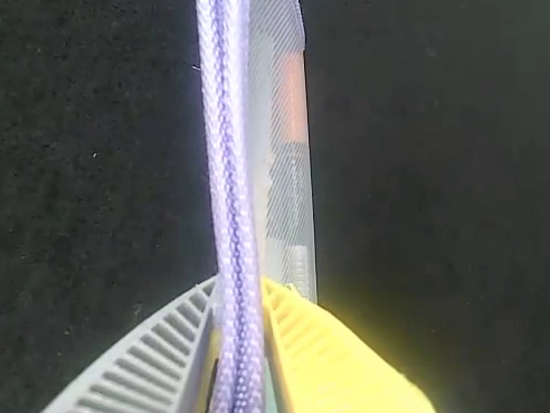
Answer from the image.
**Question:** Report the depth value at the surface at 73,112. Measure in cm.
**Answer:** 21 centimetres

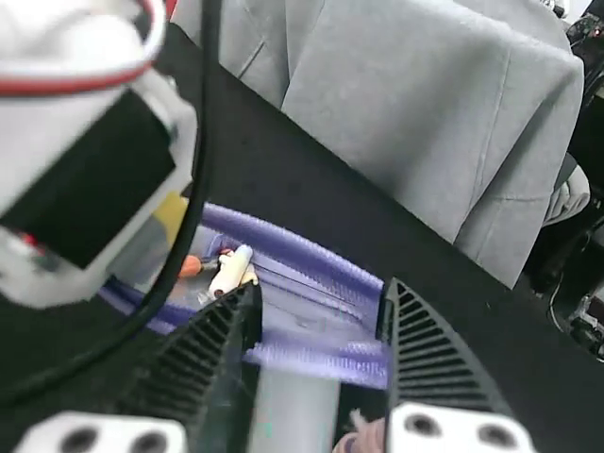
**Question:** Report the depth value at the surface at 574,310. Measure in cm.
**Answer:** 126 centimetres

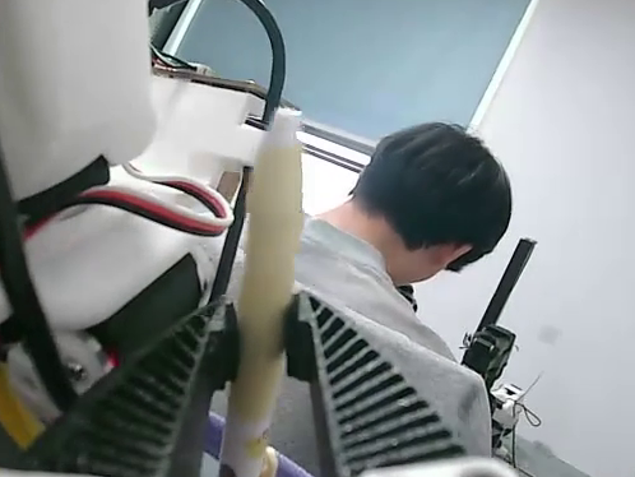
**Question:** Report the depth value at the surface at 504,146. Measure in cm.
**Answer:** 164 centimetres

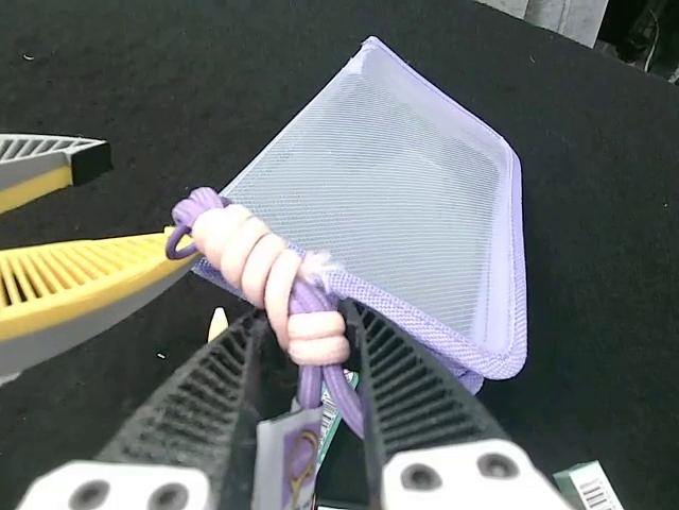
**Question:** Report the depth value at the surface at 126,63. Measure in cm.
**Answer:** 36 centimetres

